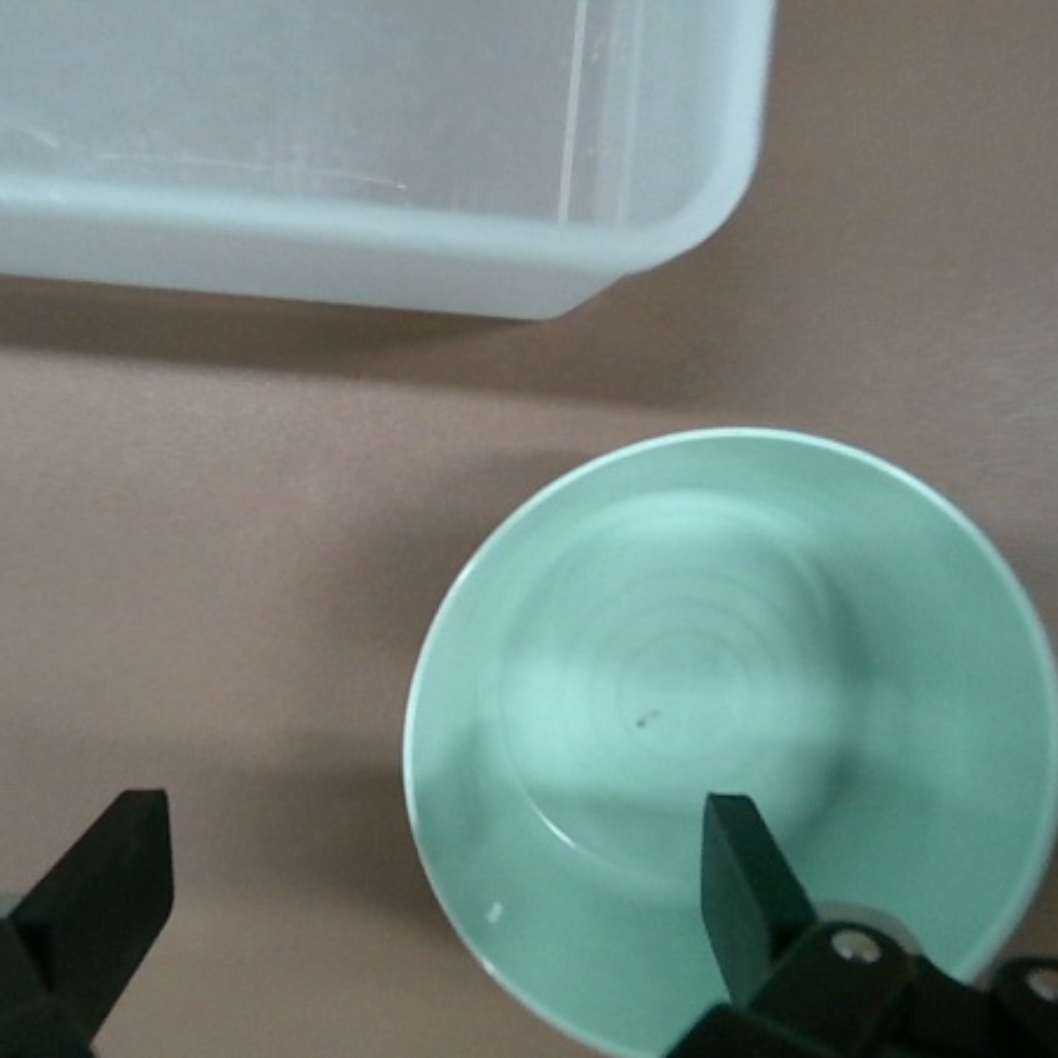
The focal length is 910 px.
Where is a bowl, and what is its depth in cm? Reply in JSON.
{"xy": [728, 611], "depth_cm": 20.8}
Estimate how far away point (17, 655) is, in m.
0.21
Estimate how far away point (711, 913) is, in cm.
14.4
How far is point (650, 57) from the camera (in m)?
0.18
